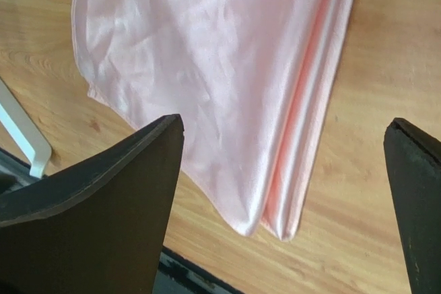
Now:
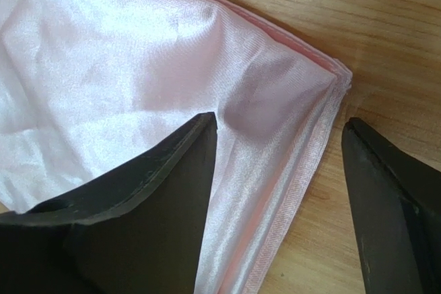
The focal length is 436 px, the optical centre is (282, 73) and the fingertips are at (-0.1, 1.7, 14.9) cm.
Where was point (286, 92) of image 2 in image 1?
out of view
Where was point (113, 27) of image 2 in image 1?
out of view
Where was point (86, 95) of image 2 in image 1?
out of view
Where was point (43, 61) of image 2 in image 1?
out of view
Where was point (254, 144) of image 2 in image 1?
out of view
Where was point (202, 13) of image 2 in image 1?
out of view
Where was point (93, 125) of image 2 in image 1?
[197, 8]
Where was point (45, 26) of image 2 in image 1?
out of view
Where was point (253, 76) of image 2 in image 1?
out of view
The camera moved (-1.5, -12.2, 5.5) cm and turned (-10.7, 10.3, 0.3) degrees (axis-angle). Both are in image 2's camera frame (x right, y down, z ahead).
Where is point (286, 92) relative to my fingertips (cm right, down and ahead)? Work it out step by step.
Same point in image 1: out of view, so can't triangulate
Estimated depth ≈ 15.1 cm
Right of the camera = (x - centre x) * depth / focal length = (286 - 282) * 15.1 / 436 = 0.1 cm
Down from the camera = (y - centre y) * depth / focal length = (92 - 73) * 15.1 / 436 = 0.7 cm
From the fingertips = (right, down, depth) - fingertips = (0.1, 0.7, 15.1) - (-0.1, 1.7, 14.9) = (0.2, -1.0, 0.2) cm
Between the fingers? maybe
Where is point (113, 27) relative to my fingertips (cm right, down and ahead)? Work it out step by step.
Same point in image 1: out of view, so can't triangulate
Estimated depth ≈ 17.4 cm
Right of the camera = (x - centre x) * depth / focal length = (113 - 282) * 17.4 / 436 = -6.7 cm
Down from the camera = (y - centre y) * depth / focal length = (27 - 73) * 17.4 / 436 = -1.8 cm
From the fingertips = (right, down, depth) - fingertips = (-6.7, -1.8, 17.4) - (-0.1, 1.7, 14.9) = (-6.6, -3.5, 2.5) cm
Between the fingers? no
